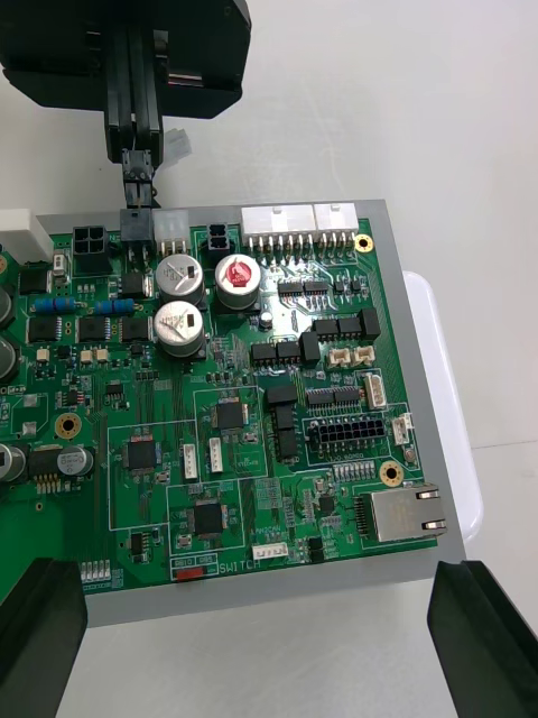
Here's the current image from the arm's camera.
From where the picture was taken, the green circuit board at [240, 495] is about 0.159 m away.
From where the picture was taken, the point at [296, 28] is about 0.452 m away.
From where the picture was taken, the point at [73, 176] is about 0.374 m away.
